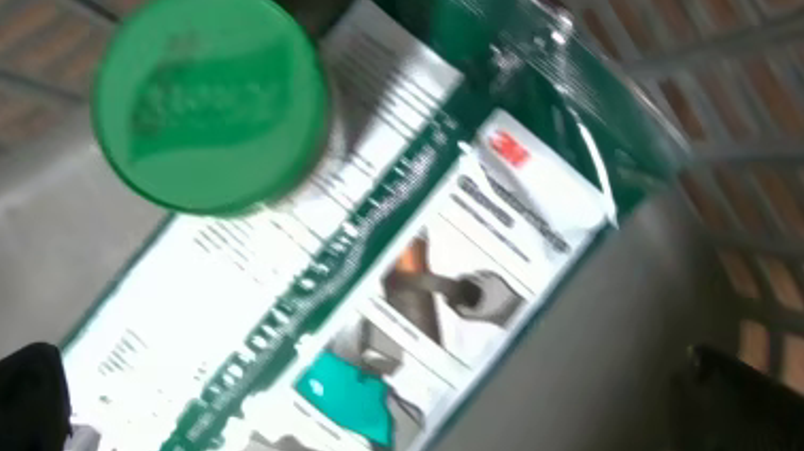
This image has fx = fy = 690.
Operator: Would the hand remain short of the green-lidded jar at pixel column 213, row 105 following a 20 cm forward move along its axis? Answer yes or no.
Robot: no
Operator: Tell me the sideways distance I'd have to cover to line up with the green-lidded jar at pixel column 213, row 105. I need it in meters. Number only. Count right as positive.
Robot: -0.042
